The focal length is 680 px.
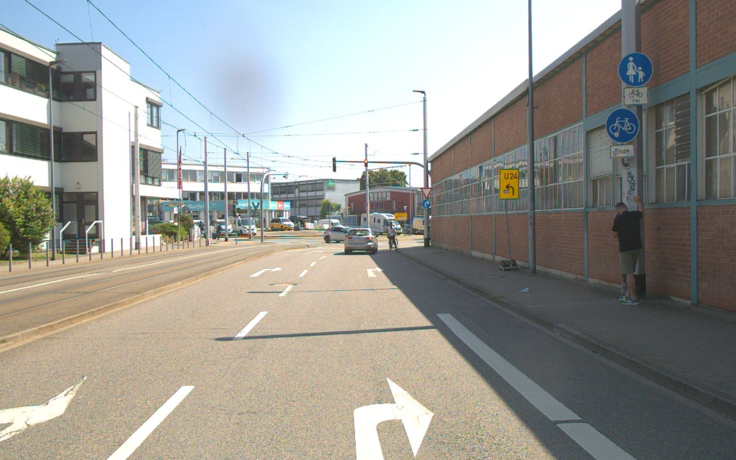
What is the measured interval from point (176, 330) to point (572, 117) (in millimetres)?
11162

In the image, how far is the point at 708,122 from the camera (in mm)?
10818

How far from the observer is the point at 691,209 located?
11106mm

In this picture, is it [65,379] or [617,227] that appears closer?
[65,379]

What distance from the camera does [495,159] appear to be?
2569cm

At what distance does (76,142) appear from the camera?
4597 centimetres

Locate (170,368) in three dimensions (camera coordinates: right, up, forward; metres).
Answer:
(-2.15, -1.44, 7.36)

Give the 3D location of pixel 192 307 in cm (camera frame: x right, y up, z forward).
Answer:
(-342, -144, 1319)

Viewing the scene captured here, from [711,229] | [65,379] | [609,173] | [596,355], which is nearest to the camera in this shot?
[65,379]

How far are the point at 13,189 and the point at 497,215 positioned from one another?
21.9 m

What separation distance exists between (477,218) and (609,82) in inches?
603

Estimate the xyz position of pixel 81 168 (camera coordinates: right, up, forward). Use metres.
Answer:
(-17.15, 3.51, 40.49)

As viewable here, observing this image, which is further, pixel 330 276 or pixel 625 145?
pixel 330 276

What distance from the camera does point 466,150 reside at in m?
31.9

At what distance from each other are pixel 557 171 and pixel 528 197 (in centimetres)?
305

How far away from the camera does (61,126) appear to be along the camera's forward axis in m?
40.5

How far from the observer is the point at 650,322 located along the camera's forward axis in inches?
376

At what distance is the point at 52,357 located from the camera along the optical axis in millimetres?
8170

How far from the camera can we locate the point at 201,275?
822 inches

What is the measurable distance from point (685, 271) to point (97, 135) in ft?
120

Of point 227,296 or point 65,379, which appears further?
point 227,296

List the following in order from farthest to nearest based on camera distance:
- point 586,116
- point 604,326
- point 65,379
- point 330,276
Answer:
point 330,276, point 586,116, point 604,326, point 65,379

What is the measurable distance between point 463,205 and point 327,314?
21.6m
